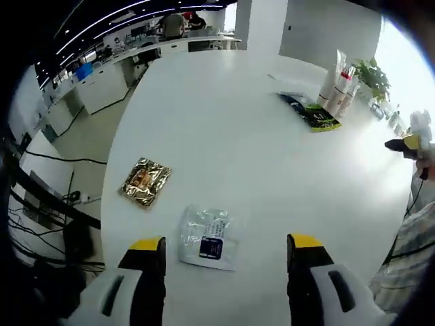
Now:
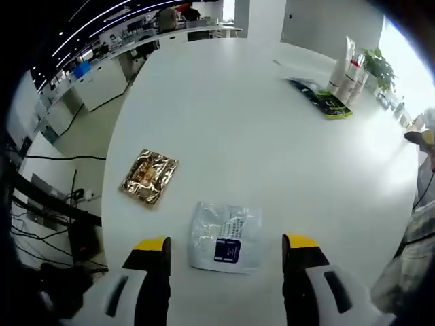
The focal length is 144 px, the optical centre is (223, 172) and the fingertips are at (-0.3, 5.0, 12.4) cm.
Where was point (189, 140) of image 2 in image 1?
[182, 150]
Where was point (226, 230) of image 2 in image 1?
[210, 230]
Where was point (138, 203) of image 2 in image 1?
[135, 204]
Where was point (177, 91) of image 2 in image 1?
[175, 102]
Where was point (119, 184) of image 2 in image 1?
[119, 187]
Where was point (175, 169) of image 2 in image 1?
[169, 176]
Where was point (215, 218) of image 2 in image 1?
[201, 219]
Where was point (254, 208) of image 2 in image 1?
[239, 212]
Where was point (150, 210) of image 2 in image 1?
[145, 211]
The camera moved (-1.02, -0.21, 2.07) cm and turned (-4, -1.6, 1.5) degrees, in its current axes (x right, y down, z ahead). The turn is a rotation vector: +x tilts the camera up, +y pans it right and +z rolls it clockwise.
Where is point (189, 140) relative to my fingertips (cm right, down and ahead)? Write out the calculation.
Match in image 1: (182, 150)
Lens distortion: small
With the camera's turn undone = (182, 150) rotated by (4, 1.6, -1.5) degrees = (185, 141)
Parallax in x = 185 - 189 = -4 px, too small to triangulate
Depth ≈ 17.6 cm
Right of the camera ≈ -4.4 cm
Down from the camera ≈ -4.0 cm
Offset = (right, down, depth) - fingertips = (-4.4, -4.0, 17.6) - (-0.3, 5.0, 12.4) = (-4.1, -9.0, 5.2) cm
Would closing now pinch that exact spot? no
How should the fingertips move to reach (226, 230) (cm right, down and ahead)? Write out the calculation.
Match in image 1: (210, 230)
Lens distortion: small
With the camera's turn undone = (210, 230) rotated by (4, 1.6, -1.5) degrees = (216, 219)
Parallax in y = 219 - 230 = -11 px
Pixels from centre = 219 - 172 = 47 px
Depth = (focal length · move down - pixels from centre · move ahead) / parallax = (144 · (-0.21) - 47 · 2.07) / (-11) = (-30.24 - 97.29) / (-11) = -127.53 / (-11) = 11.6 cm
Right of the camera ≈ 0.2 cm
Down from the camera ≈ 5.0 cm
Offset = (right, down, depth) - fingertips = (0.2, 5.0, 11.6) - (-0.3, 5.0, 12.4) = (0.5, 0.0, -0.8) cm
Would closing now pinch that exact spot? yes
